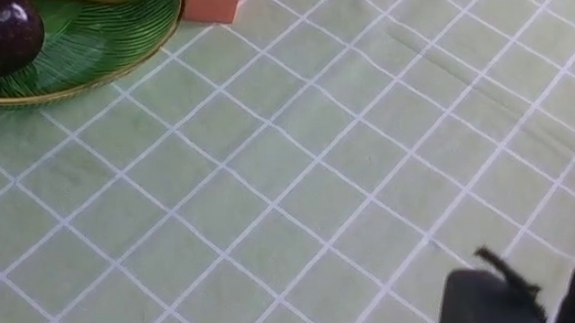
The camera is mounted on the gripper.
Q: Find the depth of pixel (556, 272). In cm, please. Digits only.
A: 62.2
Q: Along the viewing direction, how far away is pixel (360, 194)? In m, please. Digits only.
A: 0.624
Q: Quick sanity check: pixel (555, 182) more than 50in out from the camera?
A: no
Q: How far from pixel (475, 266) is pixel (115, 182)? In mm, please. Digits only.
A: 216
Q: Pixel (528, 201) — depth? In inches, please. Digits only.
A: 25.7
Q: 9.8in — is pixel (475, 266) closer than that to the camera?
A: no
